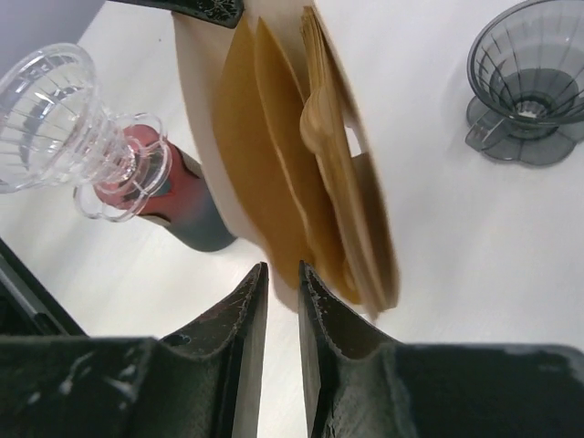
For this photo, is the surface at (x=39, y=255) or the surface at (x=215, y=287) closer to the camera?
The surface at (x=215, y=287) sits closer.
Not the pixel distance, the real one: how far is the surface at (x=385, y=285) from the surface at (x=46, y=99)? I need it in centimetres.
I'd say 26.4 centimetres.
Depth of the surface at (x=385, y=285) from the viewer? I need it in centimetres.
Looks like 18.4 centimetres.
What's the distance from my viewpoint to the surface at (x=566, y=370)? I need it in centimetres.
The depth is 3.2 centimetres.
